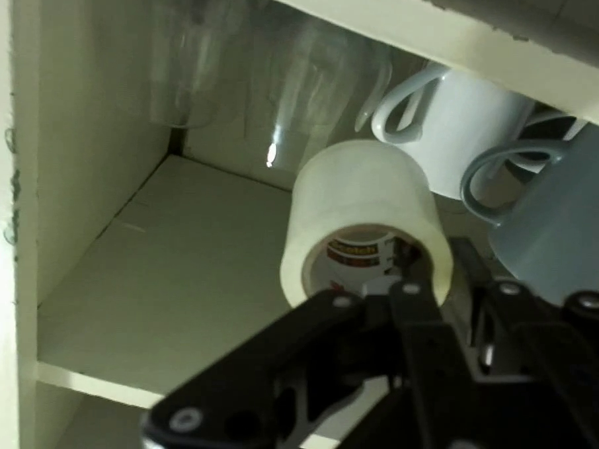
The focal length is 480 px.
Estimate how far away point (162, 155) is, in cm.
54.4
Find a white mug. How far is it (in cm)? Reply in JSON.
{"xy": [464, 125], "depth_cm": 32.2}
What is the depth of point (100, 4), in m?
0.27
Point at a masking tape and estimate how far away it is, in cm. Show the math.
Position in the image: (365, 178)
Opposite edges: (287, 224), (440, 222)
Size in the image = sqrt((440 - 287)^2 + (224 - 222)^2) = 153 px
Real size ≈ 5.2 cm
Distance from the camera = focal length * real size / size in the image = 480 * 5.2 / 153 = 16.3 cm
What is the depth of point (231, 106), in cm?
31.8
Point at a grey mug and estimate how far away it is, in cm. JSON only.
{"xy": [596, 204], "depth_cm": 27.1}
